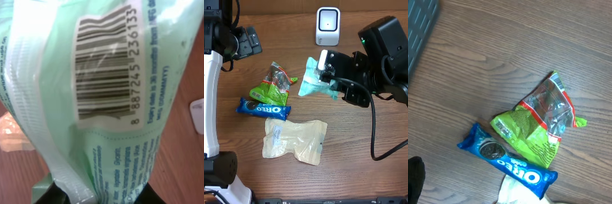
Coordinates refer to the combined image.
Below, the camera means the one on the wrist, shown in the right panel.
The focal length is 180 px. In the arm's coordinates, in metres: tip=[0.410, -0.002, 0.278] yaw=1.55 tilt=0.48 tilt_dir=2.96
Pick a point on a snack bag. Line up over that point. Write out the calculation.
Snack bag: pixel (538, 122)
Going straight down, the gripper lands at: (507, 122)
Offset right in the image ≈ 0.057 m
Offset up in the image ≈ 0.001 m
Image right, in the arm's axes = (cos(yaw), sin(yaw)) = (cos(1.55), sin(1.55)) = (0.021, 1.000)
Image up, in the arm's axes = (-sin(yaw), cos(yaw)) = (-1.000, 0.021)
Move = offset right * image right + offset up * image up = 0.057 * (0.021, 1.000) + 0.001 * (-1.000, 0.021) = (0.000, 0.057) m
Target = tip + move = (0.410, -0.002) + (0.000, 0.057) = (0.410, 0.055) m
Length of the move = sqrt(0.000^2 + 0.057^2) = 0.057 m
Lined up to begin with (within 0.02 m)? 0.057 >= 0.02, so no
